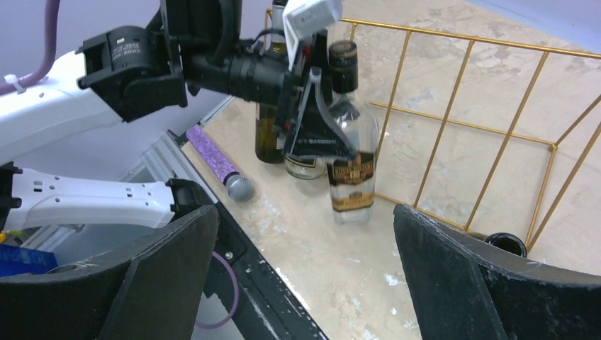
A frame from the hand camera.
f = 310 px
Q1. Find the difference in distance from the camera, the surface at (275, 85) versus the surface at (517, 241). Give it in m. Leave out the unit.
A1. 0.090

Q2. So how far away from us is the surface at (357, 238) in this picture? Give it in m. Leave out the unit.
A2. 0.549

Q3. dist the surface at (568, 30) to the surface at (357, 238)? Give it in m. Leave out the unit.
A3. 0.573

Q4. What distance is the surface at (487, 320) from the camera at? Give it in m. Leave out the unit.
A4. 0.073

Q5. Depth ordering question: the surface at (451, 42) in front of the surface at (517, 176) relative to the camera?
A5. No.

